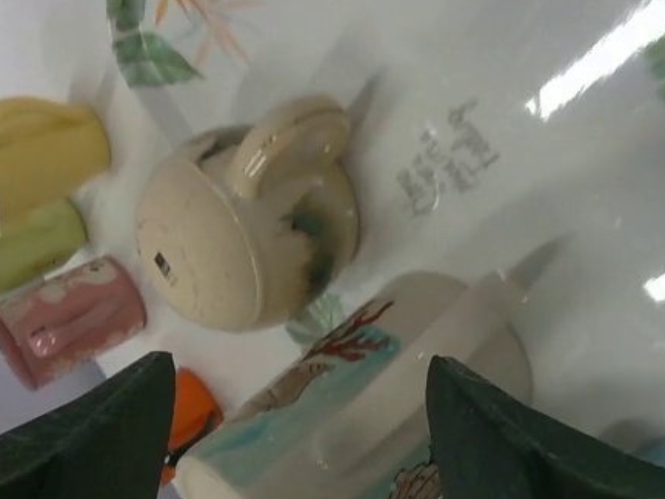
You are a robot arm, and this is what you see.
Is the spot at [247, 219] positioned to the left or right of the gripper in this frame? Left.
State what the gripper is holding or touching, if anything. The gripper does not appear to be holding anything, though a coral-patterned mug lies in front of its open fingers.
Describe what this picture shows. Several mugs in different colours sit on a glossy white surface with leafy floral prints, seen at a tilt past black gripper fingers.
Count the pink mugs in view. There is one pink mug.
